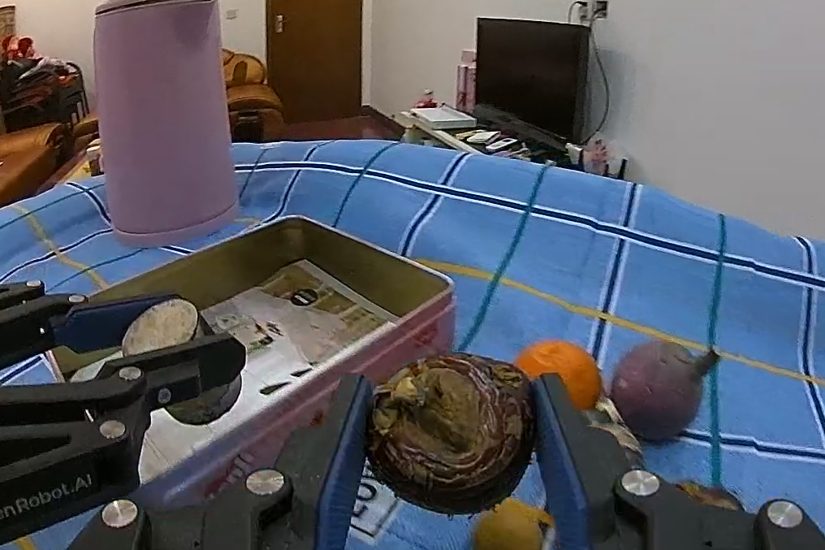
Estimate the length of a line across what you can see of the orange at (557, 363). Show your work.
Real span ≈ 4.4 cm
Edge pixels: (529, 345), (602, 393)
Span in the image = √((602 − 529)² + (393 − 345)²) = 87 px
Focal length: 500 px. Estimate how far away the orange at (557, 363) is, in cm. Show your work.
Distance = focal length × real span / span in the image = 500 × 4.4 / 87 = 25.3 cm
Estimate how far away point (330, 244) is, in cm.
33.6
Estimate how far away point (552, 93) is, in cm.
181.3
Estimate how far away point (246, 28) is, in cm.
370.9
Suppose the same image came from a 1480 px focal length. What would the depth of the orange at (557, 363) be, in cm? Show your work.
Distance = focal length × real span / span in the image = 1480 × 4.4 / 87 = 74.9 cm
